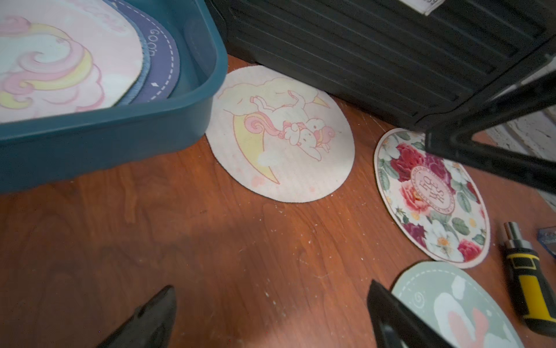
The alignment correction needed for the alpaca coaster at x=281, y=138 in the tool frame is 0.8 cm right and 2.6 cm up.
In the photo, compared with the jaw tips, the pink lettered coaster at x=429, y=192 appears higher.
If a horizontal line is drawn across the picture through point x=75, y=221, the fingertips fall below it.
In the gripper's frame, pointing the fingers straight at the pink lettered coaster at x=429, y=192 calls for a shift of 20.1 cm right and 4.0 cm down.
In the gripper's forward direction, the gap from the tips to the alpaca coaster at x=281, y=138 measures 15.2 cm.
